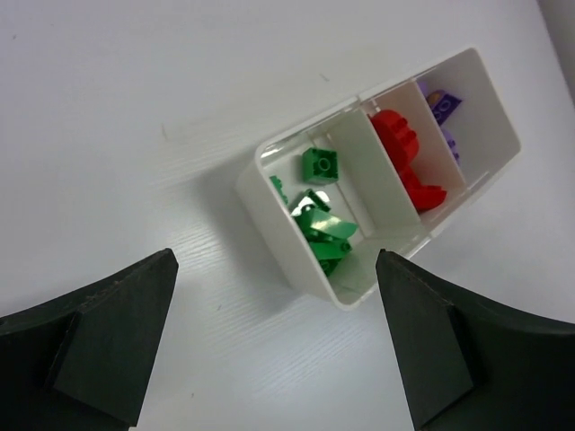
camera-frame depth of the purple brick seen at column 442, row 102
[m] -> 0.420
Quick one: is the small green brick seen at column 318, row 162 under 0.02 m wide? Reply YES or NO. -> NO
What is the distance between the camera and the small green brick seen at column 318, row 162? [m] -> 0.355
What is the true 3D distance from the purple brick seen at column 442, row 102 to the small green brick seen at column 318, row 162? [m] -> 0.186
